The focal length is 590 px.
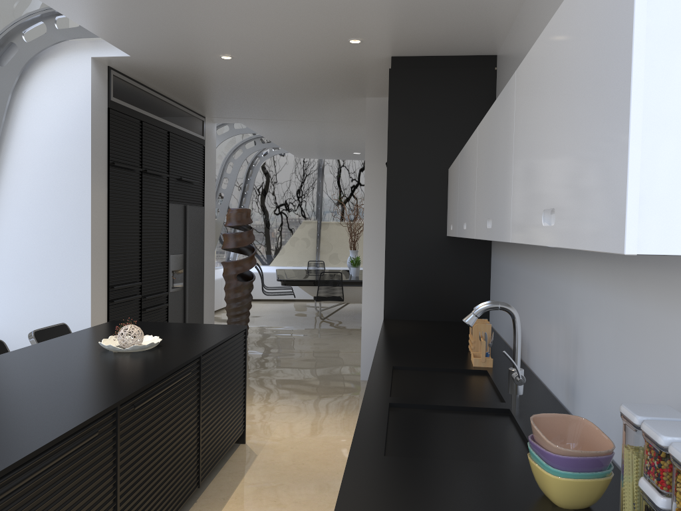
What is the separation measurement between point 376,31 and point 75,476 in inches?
127

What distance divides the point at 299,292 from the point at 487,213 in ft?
34.4

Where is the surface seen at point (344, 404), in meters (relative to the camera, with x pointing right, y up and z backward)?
(0.03, -1.33, -5.24)

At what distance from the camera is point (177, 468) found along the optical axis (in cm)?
298

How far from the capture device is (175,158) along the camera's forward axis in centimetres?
642

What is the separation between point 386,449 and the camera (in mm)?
1918

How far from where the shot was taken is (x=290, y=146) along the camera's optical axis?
9.59m

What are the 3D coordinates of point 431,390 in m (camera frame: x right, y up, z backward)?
(0.41, -0.60, -2.65)

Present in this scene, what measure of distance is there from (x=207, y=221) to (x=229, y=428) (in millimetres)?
3994

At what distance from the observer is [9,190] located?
4.89 metres

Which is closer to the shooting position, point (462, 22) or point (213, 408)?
point (213, 408)

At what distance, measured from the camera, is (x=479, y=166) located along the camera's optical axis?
258cm

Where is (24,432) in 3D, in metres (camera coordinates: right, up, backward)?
(-1.05, -0.59, -1.97)

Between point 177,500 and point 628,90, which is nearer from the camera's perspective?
point 628,90

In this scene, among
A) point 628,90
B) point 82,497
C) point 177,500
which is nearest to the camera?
point 628,90

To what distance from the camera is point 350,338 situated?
848 cm

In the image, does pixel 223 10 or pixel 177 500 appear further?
pixel 223 10

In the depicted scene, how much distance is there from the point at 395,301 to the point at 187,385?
2003mm

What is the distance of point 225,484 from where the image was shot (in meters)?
3.57

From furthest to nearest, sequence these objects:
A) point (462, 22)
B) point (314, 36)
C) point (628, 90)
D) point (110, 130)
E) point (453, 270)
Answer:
point (110, 130) → point (453, 270) → point (314, 36) → point (462, 22) → point (628, 90)

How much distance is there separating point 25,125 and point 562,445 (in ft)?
15.8

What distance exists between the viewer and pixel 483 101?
4.50 meters

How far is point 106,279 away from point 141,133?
1470mm
